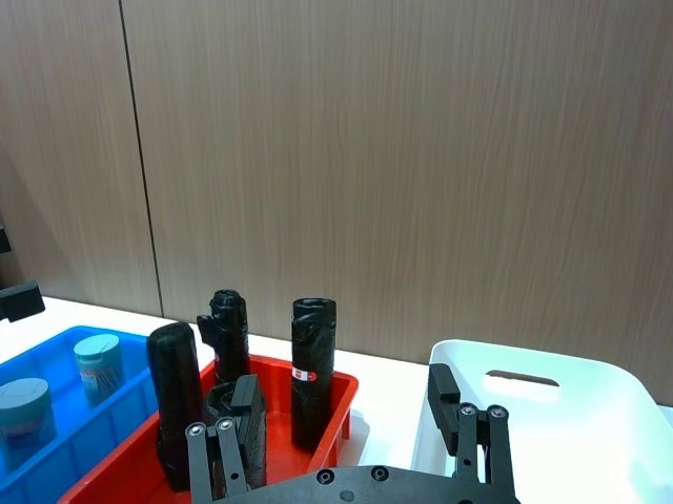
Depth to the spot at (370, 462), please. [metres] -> Roughly 0.441 metres.
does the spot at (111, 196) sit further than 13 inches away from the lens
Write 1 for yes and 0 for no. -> 1
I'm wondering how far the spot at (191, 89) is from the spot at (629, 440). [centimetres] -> Somewhere around 67.2 centimetres.
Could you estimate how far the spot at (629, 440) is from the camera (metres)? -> Roughly 0.385 metres.
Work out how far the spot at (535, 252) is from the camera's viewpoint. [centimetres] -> Looks like 52.4 centimetres.
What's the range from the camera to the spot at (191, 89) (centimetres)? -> The camera is 59.9 centimetres from the spot at (191, 89).
